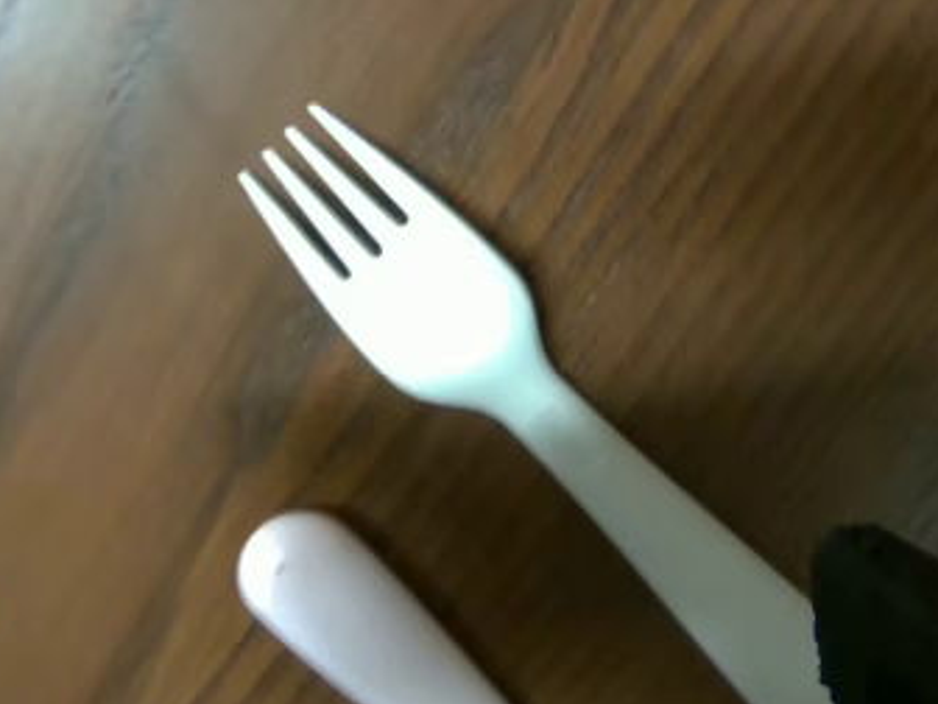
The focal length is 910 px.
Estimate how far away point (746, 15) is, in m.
0.145
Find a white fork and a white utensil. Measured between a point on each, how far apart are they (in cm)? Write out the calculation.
White fork: at (434, 308), depth ≈ 14.5 cm
White utensil: at (328, 599), depth ≈ 16.2 cm
Gap across the image ≈ 5.6 cm
Depth gap = 16.2 - 14.5 = 1.7 cm
Distance = sqrt(gap across the image^2 + depth gap^2) = sqrt(5.6^2 + 1.7^2) = 5.9 cm
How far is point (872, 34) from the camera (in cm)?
14.6
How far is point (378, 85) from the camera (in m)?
0.145
